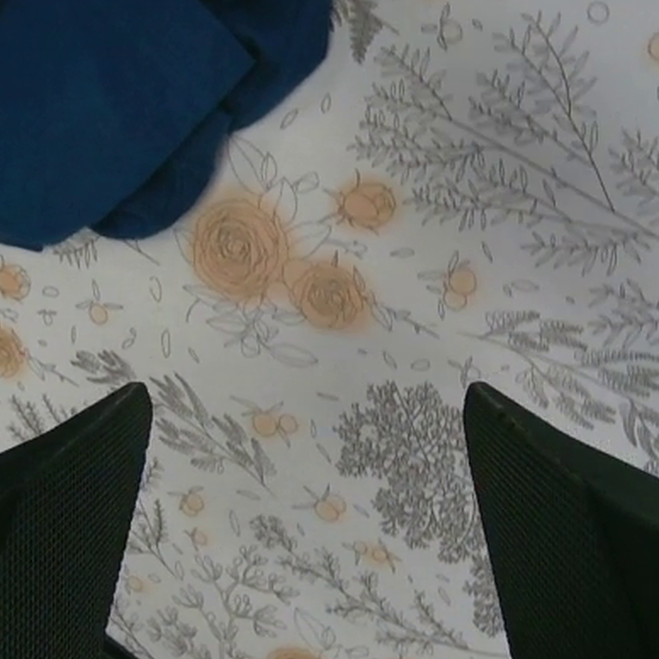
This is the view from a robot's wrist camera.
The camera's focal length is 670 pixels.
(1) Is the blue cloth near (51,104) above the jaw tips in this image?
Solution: Yes.
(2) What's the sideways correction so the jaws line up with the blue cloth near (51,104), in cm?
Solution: 8.3 cm to the left.
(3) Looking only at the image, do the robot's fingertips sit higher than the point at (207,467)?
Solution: Yes.
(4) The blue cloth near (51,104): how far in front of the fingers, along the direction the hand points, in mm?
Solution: Around 108 mm.
